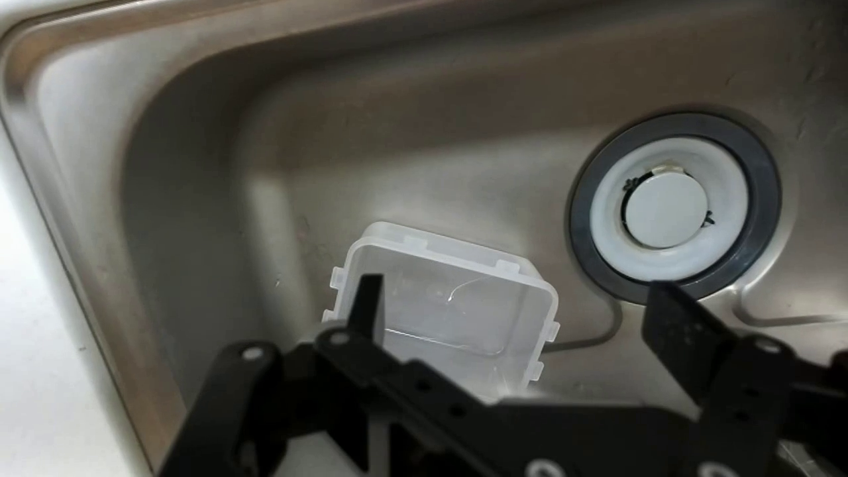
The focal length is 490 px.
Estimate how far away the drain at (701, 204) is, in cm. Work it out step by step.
Actual size: about 19.0 cm
Opposite edges: (569, 216), (780, 197)
Apparent size = sqrt((780 - 569)^2 + (216 - 197)^2) = 212 px
Distance from the camera = focal length * actual size / apparent size = 490 * 19.0 / 212 = 43.9 cm
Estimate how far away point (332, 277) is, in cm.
42.3
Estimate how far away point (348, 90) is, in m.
0.410
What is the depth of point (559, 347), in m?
0.495
